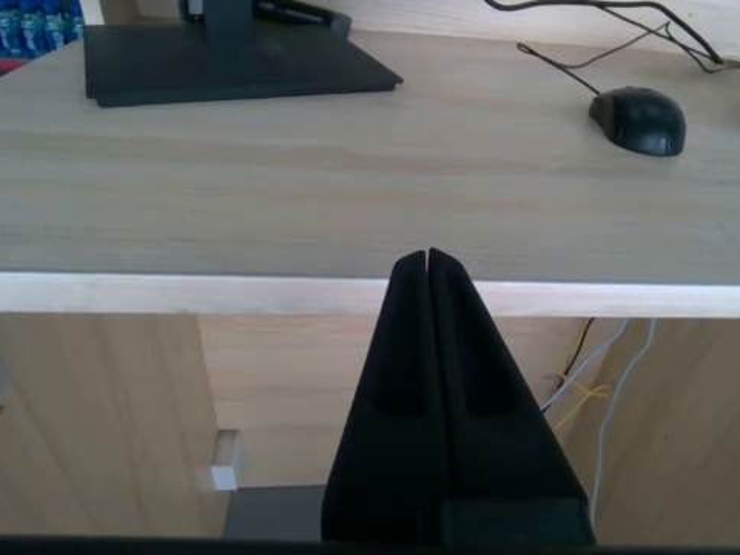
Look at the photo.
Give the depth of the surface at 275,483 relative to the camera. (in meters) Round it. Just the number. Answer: 1.06
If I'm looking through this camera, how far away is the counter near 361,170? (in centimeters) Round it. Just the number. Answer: 30
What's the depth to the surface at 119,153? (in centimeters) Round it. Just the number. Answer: 30
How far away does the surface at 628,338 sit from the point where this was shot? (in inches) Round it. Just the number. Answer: 34
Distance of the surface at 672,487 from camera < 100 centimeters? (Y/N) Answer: Y
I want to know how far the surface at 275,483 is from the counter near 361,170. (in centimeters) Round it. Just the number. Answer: 93
